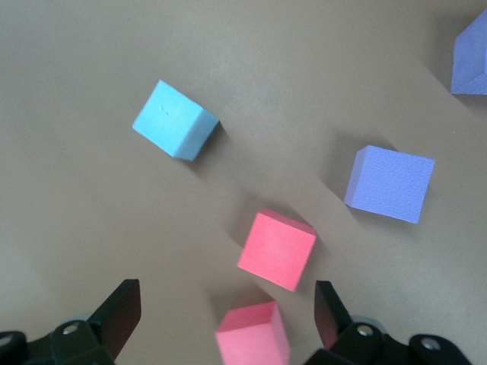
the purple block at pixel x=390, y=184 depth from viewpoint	27 cm
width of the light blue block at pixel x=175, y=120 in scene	8 cm
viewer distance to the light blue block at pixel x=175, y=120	31 cm
